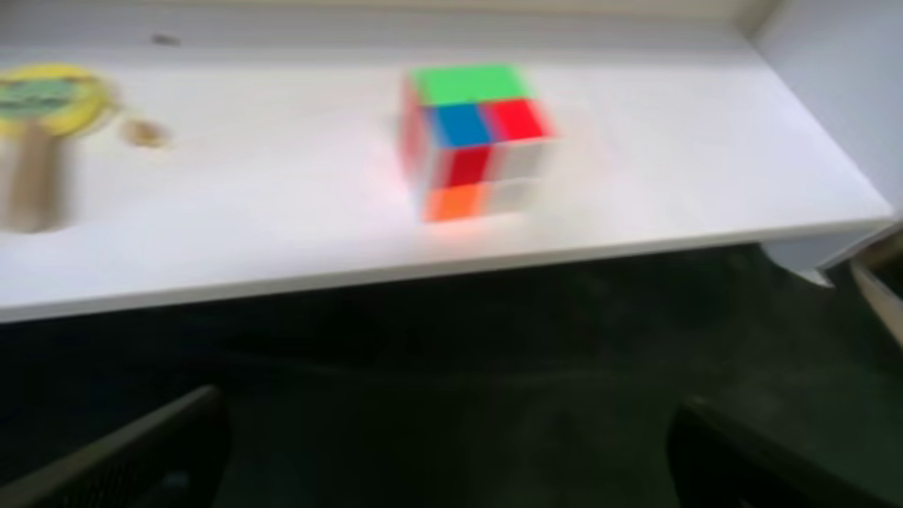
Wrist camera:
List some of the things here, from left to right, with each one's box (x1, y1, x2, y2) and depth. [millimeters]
small brown wooden piece: [123, 120, 166, 148], 224 mm
colorful puzzle cube: [401, 65, 550, 222], 185 mm

